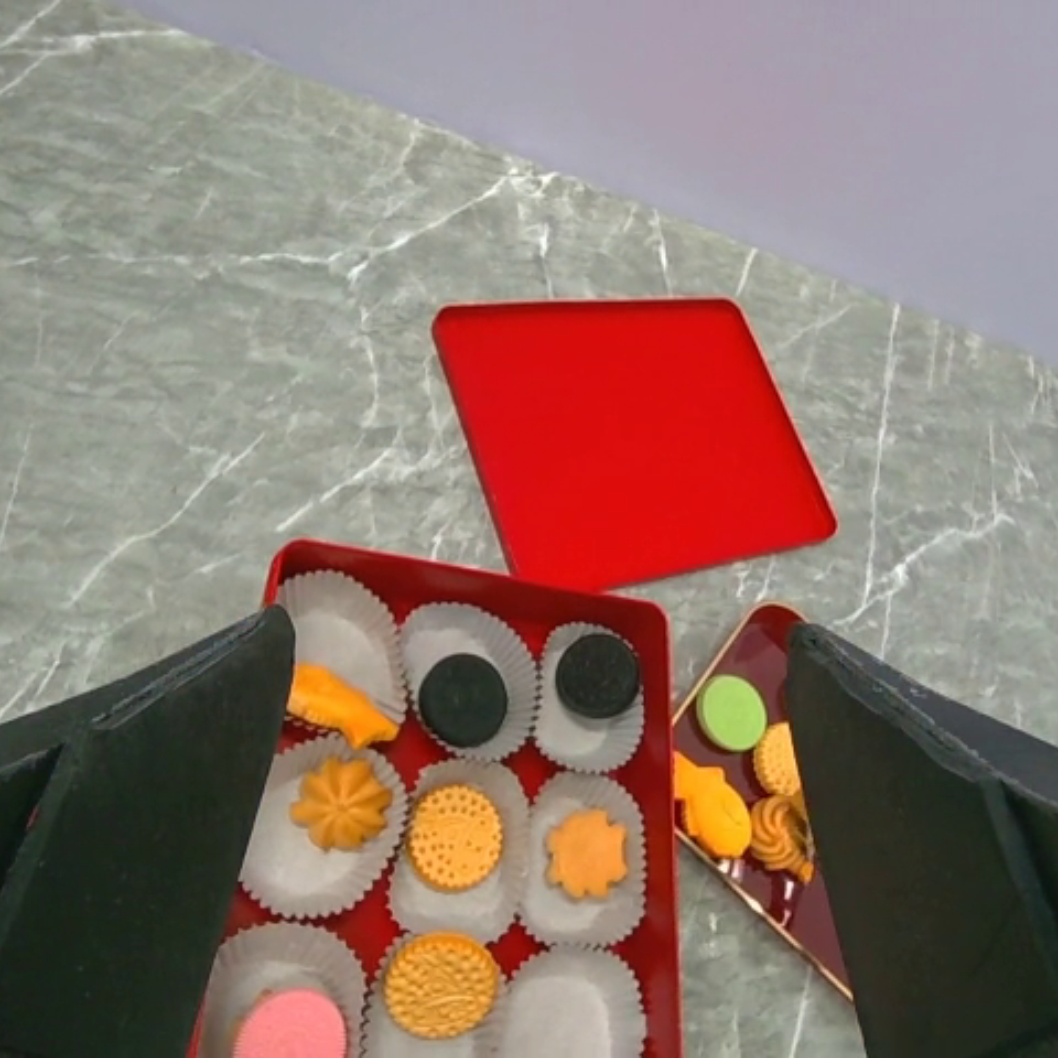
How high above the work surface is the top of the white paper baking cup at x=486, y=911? Around 2.1 cm.
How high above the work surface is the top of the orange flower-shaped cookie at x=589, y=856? Around 2.2 cm.
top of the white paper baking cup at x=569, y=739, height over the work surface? Around 3.1 cm.
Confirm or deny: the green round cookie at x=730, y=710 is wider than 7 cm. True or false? False.
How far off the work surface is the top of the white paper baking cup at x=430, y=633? Around 2.0 cm.
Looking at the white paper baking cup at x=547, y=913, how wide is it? Around 5.7 cm.
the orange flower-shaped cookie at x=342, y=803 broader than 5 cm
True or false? False.
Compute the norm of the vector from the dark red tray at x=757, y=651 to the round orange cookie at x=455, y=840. Around 22.6 cm.
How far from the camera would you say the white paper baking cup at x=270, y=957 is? Around 35.5 cm.
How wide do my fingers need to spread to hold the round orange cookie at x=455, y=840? Around 4.4 cm.
